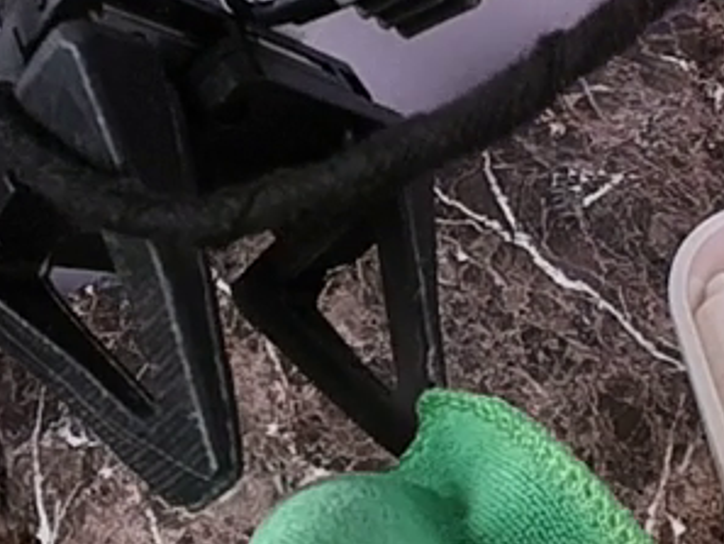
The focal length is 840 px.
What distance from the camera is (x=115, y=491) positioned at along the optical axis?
1.530 feet

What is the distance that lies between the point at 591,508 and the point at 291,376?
388 mm

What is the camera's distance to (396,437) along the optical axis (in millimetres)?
191

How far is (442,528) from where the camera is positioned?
12.2 centimetres

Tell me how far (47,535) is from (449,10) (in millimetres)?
408

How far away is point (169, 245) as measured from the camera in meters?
0.13

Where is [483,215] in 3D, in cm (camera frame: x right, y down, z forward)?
(8.1, -3.7, 55.1)

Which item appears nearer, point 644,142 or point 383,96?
point 644,142

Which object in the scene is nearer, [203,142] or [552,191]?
[203,142]

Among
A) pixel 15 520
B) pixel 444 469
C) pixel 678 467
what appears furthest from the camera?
pixel 15 520

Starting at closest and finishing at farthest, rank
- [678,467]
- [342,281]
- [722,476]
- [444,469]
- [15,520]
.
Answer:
[444,469] < [722,476] < [678,467] < [15,520] < [342,281]

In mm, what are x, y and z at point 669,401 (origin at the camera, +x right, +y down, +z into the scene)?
(168, 70, 432)

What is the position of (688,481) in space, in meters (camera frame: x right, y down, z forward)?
(0.169, 0.107, 0.399)

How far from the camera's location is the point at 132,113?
133mm

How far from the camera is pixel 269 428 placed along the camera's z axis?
475 millimetres

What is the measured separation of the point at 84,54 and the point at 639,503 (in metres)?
0.36

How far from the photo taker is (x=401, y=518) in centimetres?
11.7

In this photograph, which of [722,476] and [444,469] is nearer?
[444,469]

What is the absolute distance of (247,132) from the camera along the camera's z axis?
0.595 ft

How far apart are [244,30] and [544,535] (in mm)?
122

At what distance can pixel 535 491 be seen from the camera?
0.12m

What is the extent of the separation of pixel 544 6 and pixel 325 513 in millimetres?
617

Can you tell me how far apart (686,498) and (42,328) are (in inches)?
13.79
